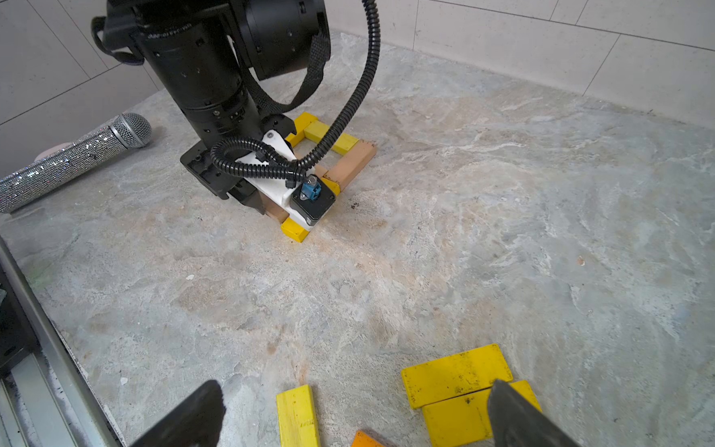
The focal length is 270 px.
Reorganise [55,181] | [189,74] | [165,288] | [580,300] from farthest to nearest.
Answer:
[55,181] → [165,288] → [580,300] → [189,74]

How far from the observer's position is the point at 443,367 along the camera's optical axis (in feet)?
0.78

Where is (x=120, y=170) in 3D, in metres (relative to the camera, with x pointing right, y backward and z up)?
(-0.389, -0.437, 0.080)

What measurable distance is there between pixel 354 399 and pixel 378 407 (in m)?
0.02

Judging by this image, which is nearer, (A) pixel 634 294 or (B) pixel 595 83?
(A) pixel 634 294

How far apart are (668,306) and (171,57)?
0.47 m

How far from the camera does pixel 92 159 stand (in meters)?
0.42

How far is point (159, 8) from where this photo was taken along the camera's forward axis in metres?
0.17

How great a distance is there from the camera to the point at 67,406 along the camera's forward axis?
9.59 inches

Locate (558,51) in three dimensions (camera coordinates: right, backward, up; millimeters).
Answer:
(325, -461, 258)

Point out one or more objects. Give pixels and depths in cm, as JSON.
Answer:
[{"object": "spare building blocks", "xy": [458, 377], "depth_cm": 23.2}]

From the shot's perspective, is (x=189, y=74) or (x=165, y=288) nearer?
(x=189, y=74)

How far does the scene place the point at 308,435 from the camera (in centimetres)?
21.7

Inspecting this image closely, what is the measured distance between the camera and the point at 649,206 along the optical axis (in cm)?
33.7

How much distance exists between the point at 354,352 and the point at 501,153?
1.088 ft

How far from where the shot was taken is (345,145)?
416 mm

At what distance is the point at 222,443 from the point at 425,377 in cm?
18.4

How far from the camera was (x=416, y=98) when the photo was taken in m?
0.49
